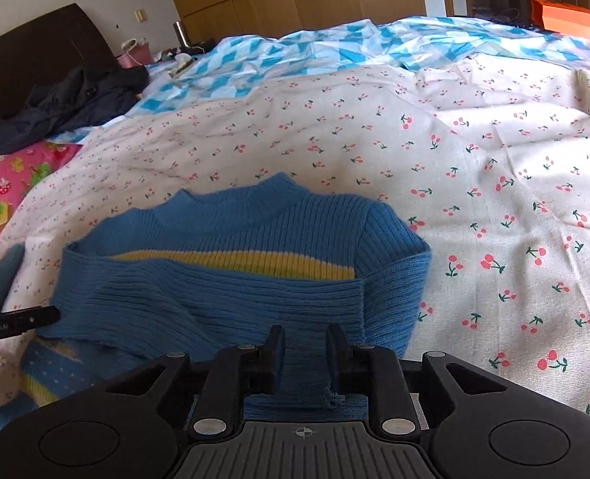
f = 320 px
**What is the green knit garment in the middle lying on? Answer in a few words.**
It's blue, on a cherry-print cloth.

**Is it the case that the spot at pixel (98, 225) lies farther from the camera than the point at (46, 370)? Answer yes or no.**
Yes.

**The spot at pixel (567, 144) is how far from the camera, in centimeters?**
22.0 centimeters.

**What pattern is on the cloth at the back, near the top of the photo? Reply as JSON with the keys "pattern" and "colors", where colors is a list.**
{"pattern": "checked", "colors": ["blue", "white"]}

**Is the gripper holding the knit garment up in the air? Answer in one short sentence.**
No, the garment is lying on the cloth.

